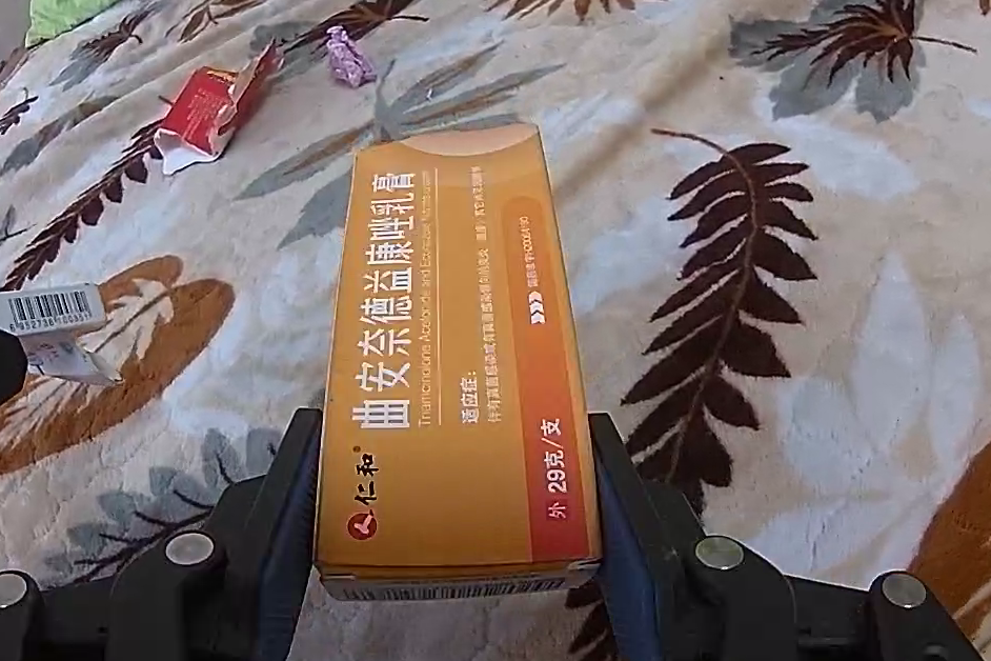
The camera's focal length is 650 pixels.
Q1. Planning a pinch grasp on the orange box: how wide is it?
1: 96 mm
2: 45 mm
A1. 2

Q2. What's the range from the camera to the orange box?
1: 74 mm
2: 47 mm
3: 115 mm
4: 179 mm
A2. 3

